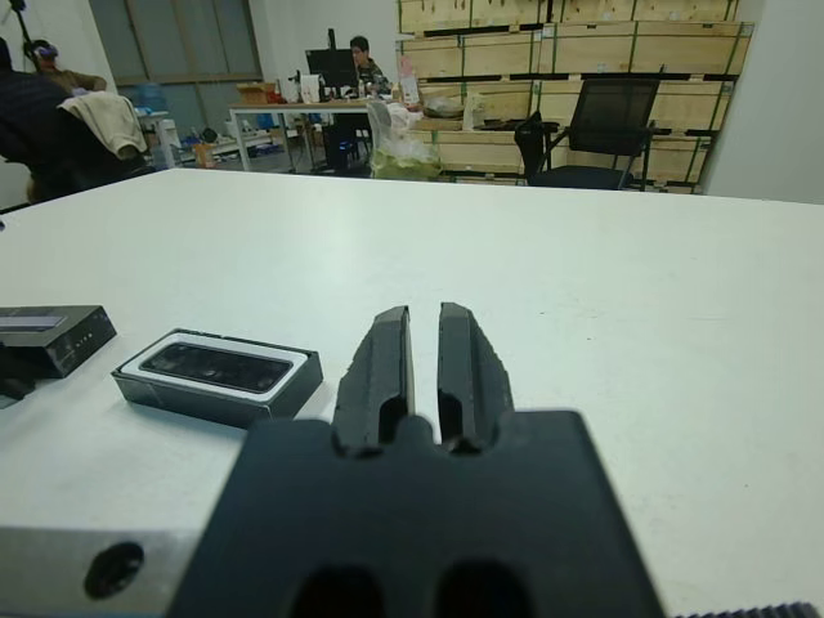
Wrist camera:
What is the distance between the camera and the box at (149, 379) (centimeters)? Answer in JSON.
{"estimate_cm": 21.1}
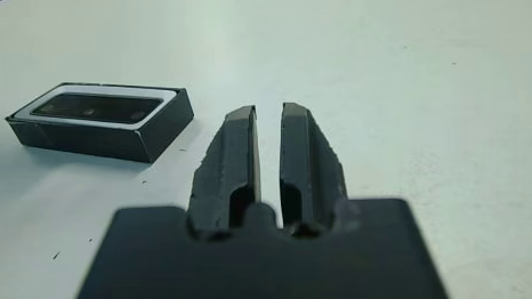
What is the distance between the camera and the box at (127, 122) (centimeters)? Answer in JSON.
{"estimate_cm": 18.9}
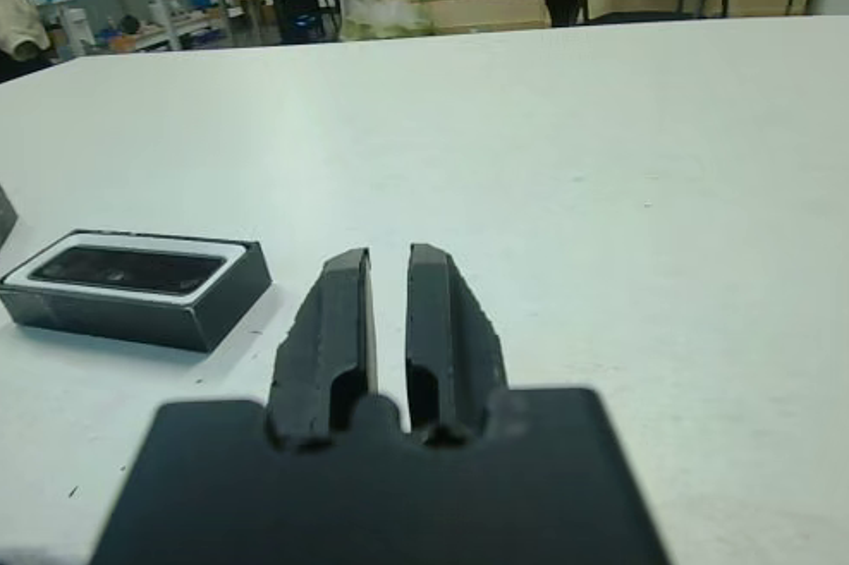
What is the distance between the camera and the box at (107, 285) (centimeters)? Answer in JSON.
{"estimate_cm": 20.5}
